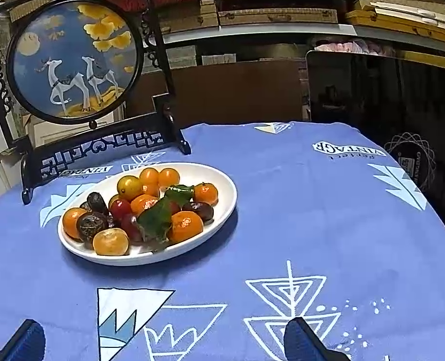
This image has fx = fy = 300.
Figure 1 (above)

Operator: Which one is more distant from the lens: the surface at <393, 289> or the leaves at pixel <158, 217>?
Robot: The leaves at pixel <158, 217>
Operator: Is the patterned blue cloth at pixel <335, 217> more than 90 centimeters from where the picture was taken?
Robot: No
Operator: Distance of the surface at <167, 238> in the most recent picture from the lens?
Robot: 34.4 centimeters
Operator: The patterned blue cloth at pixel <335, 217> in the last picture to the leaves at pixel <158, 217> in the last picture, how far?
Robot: 23.6 centimeters
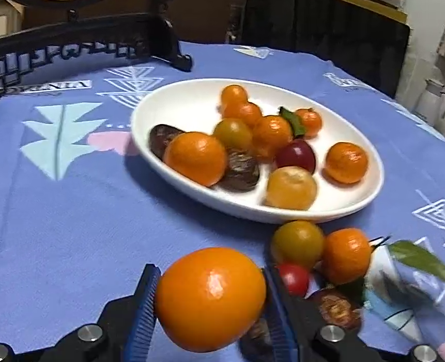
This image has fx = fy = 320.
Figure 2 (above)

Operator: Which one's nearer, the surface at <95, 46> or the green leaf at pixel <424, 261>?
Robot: The green leaf at pixel <424, 261>
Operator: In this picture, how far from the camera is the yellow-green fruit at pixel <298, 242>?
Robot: 20.0 centimeters
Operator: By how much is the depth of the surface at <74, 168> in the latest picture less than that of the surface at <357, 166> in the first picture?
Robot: 25.8 centimeters
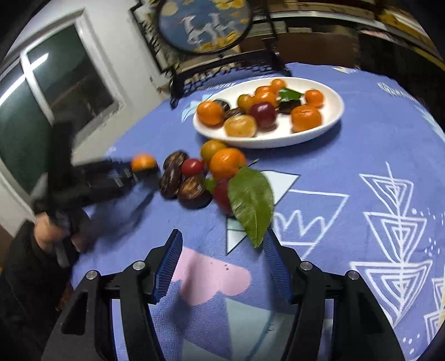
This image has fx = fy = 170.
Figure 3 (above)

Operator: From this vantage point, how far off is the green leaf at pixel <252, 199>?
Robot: 12.7 centimeters
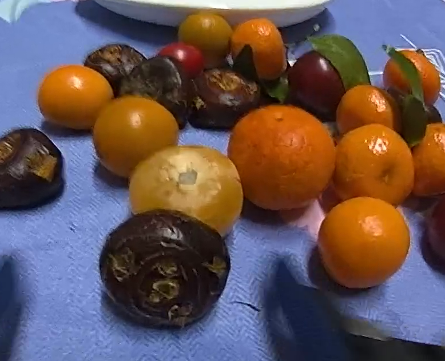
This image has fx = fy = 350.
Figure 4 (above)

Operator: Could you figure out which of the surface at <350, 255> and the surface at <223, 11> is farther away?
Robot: The surface at <223, 11>
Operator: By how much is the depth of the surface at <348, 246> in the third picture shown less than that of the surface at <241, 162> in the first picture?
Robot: 48.2 centimeters
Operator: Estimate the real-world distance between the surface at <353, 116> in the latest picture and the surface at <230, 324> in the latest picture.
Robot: 11.6 centimeters
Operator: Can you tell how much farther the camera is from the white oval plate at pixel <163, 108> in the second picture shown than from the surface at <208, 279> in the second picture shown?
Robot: 24.1 centimeters
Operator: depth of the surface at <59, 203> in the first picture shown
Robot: 51.3 centimeters
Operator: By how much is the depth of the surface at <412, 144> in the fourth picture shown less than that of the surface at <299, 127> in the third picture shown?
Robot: 3.9 centimeters
